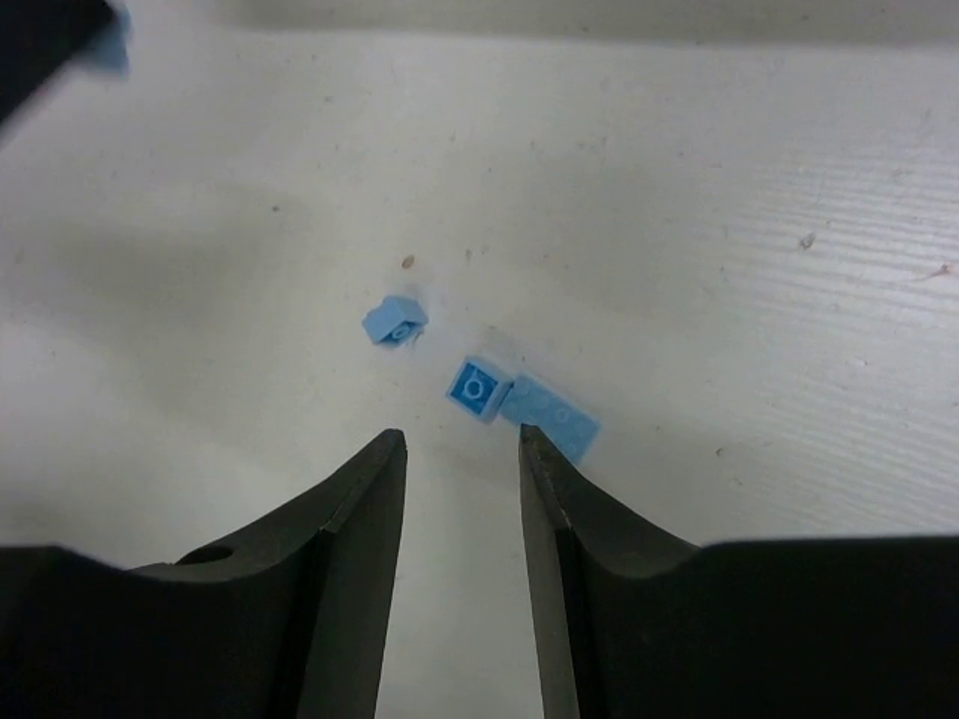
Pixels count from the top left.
In reality, the small light blue brick at (397, 321) is two centimetres wide.
The camera sees the tiny light-blue plastic brick at (531, 403) at a depth of nineteen centimetres.
The Euclidean distance from the small light blue brick at (397, 321) to the tiny light-blue plastic brick at (531, 403) measures five centimetres.
